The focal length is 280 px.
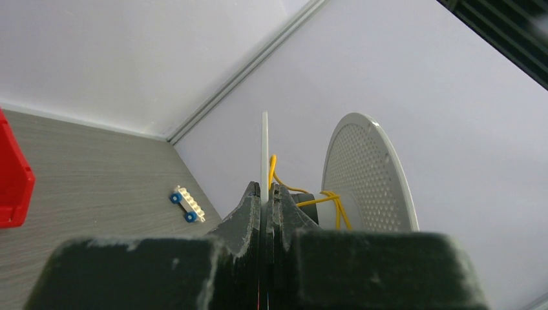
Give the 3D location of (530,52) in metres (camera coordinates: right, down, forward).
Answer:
(2.361, -0.948, 2.545)

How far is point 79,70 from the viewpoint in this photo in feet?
1.927

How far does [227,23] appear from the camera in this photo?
2.501ft

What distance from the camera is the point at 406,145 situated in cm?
80.7

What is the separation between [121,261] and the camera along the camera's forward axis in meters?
0.032

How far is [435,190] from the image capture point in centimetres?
77.5

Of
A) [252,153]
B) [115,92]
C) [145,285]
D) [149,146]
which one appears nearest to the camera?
[145,285]

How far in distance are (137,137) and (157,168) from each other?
11.8cm

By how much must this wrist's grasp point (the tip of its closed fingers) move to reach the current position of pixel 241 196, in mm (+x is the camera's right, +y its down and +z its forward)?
(-106, 118, 783)

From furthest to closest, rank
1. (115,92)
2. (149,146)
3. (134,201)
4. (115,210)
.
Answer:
(149,146) → (115,92) → (134,201) → (115,210)

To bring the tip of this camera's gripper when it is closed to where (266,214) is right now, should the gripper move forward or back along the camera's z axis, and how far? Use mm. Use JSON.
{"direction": "back", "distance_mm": 46}

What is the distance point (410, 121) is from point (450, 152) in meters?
0.137

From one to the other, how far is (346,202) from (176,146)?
90.7 centimetres

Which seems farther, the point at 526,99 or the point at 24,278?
the point at 526,99

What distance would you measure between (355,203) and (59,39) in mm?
612

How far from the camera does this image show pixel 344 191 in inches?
8.70

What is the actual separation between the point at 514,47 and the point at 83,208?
3.483m

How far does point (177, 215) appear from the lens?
72.1cm

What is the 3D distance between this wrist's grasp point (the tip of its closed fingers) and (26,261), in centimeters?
42.4

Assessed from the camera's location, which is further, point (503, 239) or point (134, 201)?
point (503, 239)

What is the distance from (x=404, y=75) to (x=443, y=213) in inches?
16.13

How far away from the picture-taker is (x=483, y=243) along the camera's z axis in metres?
0.731

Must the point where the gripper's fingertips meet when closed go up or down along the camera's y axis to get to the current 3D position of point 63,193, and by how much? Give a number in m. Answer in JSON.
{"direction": "down", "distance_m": 0.049}

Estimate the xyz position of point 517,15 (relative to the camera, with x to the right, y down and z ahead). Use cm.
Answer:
(217.6, -124.9, 247.2)

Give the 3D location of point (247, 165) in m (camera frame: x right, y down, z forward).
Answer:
(-0.090, 0.031, 0.938)

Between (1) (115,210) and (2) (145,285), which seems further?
(1) (115,210)

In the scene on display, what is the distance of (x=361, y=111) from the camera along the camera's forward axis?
2.796 feet
